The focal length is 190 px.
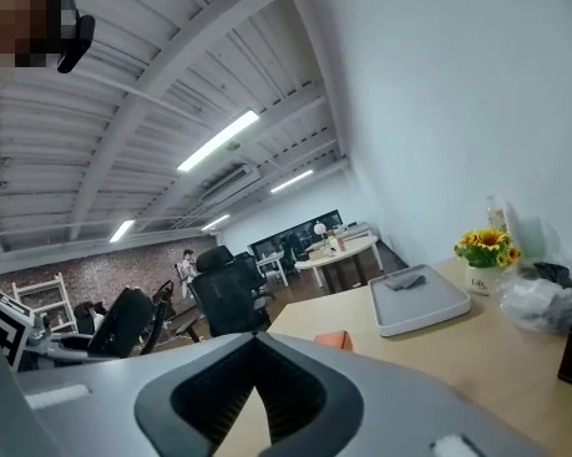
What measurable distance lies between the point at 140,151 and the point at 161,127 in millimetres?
533

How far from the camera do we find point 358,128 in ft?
7.02

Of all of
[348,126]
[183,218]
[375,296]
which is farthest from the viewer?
[183,218]

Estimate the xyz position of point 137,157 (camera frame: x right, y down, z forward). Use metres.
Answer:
(-2.119, -1.089, 2.180)

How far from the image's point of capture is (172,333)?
3314mm

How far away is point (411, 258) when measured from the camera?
211.2cm

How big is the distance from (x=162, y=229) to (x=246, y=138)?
321.7 cm

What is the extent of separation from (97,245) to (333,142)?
5.76 meters

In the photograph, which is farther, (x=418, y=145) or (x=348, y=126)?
(x=348, y=126)

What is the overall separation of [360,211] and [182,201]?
405.4 centimetres

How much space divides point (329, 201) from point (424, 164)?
3.30 metres

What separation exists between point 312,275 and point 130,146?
13.089ft

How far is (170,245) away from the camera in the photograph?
182.38 inches

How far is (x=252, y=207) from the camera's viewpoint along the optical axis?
14.499 ft

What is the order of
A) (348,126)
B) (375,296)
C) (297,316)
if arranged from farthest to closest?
(348,126), (297,316), (375,296)

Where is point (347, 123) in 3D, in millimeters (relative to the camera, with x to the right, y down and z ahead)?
(901, -1507, 2540)

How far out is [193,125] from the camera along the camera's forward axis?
2.23 m

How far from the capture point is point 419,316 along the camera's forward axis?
0.42m

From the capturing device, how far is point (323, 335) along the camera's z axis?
0.43m

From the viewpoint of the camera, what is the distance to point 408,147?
1146mm

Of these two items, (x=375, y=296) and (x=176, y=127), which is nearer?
(x=375, y=296)

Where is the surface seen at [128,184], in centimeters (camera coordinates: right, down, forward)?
(-271.8, -82.6, 261.8)
